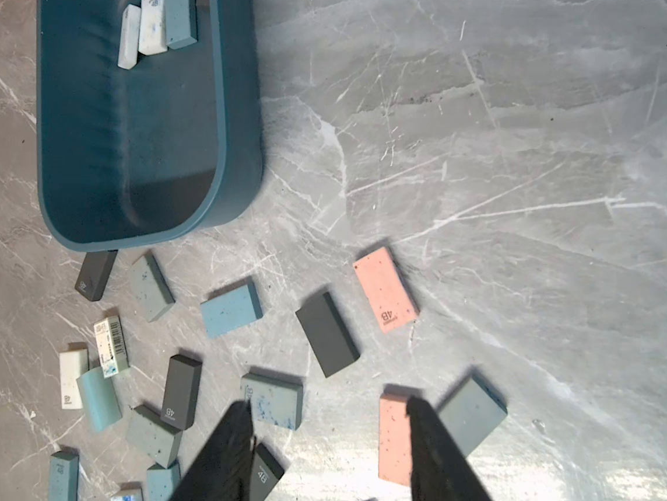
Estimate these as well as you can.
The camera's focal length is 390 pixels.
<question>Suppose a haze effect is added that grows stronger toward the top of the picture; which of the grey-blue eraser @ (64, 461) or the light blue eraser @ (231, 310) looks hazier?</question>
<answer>The light blue eraser</answer>
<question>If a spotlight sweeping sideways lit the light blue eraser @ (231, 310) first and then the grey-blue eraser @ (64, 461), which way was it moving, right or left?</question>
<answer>Left</answer>
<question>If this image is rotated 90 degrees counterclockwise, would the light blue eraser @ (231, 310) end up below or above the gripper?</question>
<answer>Below</answer>
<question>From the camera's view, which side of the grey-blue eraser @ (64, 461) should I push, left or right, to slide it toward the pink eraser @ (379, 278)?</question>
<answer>Left</answer>
